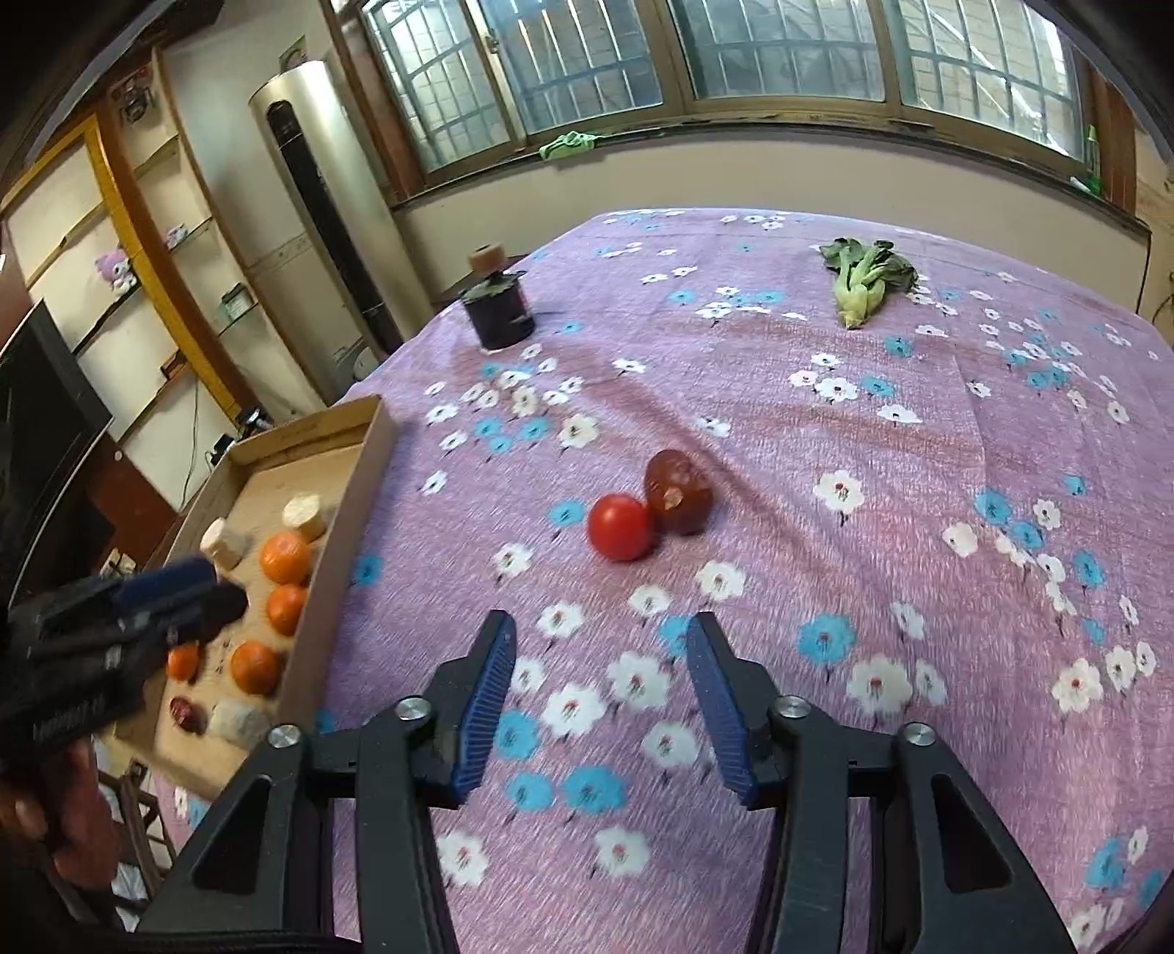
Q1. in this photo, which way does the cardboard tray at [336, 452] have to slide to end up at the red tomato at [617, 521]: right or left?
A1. right

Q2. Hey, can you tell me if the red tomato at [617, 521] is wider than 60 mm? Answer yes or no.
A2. No

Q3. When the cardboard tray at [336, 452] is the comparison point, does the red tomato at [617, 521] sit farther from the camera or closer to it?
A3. closer

